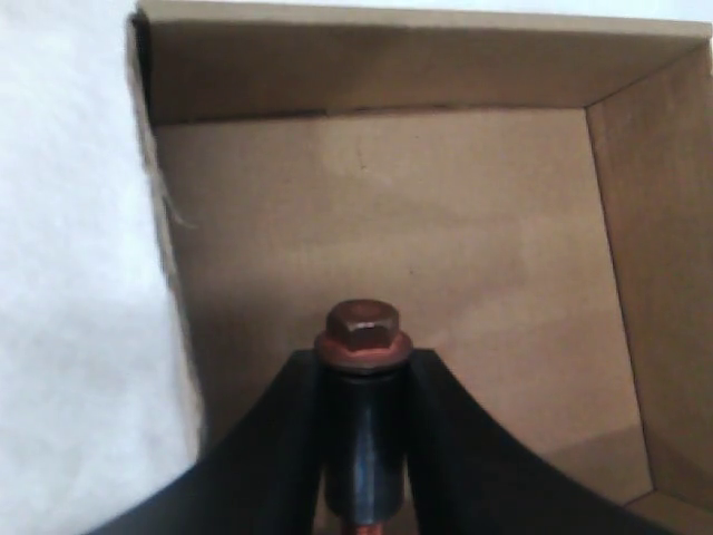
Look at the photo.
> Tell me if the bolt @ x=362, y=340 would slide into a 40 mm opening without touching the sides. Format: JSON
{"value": true}
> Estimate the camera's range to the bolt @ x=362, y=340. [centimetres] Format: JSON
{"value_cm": 10.3}
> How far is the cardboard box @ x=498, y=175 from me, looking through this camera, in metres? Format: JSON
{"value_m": 0.177}
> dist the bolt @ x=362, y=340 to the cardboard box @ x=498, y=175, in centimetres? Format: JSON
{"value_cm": 9.5}
